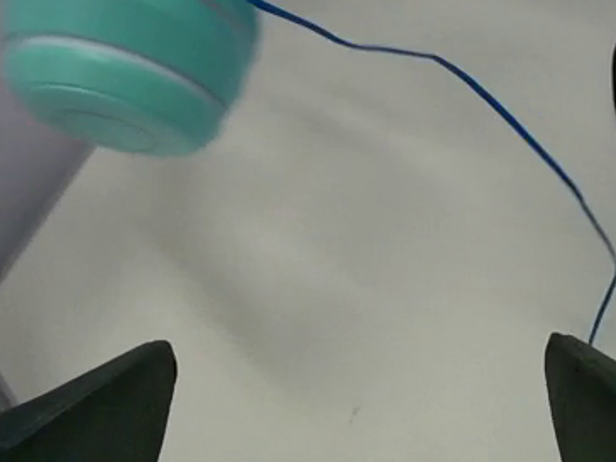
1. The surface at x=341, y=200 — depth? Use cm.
The camera is 48.7 cm from the surface at x=341, y=200.
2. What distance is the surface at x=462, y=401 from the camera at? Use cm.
About 37.3 cm from the camera.
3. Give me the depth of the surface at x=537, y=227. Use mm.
I'd say 390 mm.
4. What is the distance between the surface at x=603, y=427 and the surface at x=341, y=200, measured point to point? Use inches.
approx 15.2 in
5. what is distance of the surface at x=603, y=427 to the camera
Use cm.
10.6 cm, roughly.
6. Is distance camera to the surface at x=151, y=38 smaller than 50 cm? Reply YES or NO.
YES
